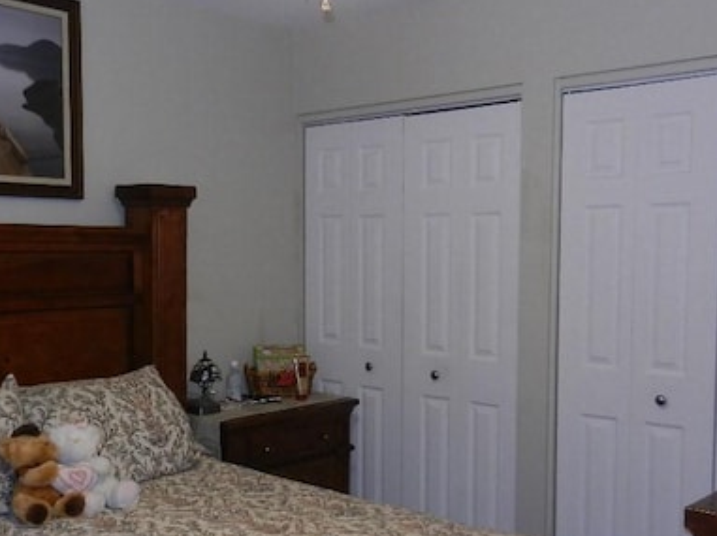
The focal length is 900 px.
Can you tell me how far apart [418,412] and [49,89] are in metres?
1.90

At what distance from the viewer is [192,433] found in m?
3.22

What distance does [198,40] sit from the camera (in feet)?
12.0

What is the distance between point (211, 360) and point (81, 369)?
2.30 ft

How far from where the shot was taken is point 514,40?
3416 millimetres

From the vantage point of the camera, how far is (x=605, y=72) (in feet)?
10.5

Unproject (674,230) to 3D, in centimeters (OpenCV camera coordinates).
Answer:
(104, -12, 308)

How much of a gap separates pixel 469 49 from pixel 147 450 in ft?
6.38

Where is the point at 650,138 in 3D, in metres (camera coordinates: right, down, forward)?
(0.97, -0.43, 3.14)

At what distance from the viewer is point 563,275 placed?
3.32 meters

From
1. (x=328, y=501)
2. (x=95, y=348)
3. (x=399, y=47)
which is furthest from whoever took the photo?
(x=399, y=47)

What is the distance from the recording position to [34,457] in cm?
227

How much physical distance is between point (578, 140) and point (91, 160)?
5.76ft

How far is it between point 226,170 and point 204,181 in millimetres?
133

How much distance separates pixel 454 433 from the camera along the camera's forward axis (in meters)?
3.60

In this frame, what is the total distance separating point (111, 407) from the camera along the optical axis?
105 inches

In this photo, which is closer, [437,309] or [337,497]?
[337,497]

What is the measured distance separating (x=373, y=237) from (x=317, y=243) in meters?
0.32

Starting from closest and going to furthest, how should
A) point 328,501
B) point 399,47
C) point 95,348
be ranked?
point 328,501
point 95,348
point 399,47

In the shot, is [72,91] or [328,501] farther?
[72,91]

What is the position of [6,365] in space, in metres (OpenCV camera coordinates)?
(-1.14, 0.32, 2.83)

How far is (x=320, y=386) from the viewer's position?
401 centimetres

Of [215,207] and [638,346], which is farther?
[215,207]
